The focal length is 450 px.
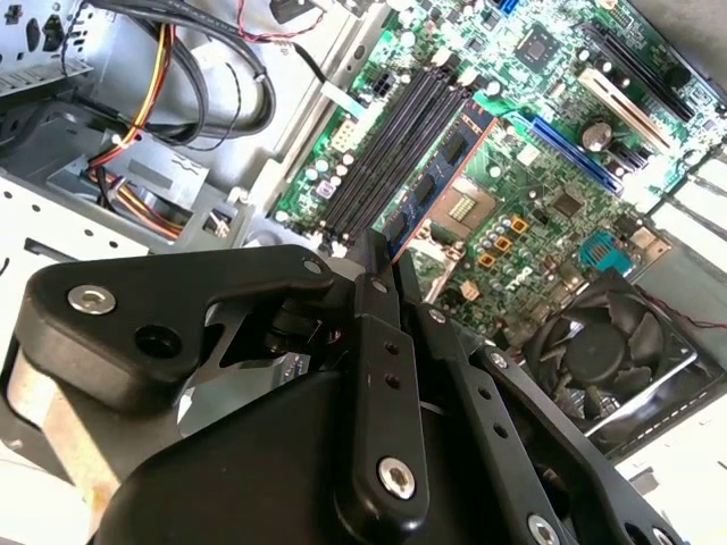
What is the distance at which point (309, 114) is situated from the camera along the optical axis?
0.314m

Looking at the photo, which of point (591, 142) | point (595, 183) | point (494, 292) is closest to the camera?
point (591, 142)

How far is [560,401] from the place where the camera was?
0.303 meters

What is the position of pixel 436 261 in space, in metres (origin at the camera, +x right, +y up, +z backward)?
(0.061, 0.008, -0.367)

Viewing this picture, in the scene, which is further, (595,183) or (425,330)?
(595,183)

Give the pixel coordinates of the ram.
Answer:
(442, 181)

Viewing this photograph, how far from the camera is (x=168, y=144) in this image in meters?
0.266

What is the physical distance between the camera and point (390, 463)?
0.064m

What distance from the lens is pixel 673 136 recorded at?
31.8 cm

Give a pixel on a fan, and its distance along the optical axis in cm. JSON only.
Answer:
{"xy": [602, 346], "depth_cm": 29.4}

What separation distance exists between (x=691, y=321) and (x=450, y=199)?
0.567 feet

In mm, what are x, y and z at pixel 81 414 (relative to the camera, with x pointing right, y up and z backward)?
(-39, -20, -62)

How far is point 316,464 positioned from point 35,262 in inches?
7.27

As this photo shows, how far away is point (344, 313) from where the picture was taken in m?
0.108

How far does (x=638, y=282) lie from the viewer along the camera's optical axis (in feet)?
1.087

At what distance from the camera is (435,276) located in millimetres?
371

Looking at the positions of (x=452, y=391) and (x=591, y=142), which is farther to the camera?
(x=591, y=142)

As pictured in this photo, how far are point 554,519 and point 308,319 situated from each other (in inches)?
2.59

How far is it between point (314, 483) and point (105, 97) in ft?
1.067
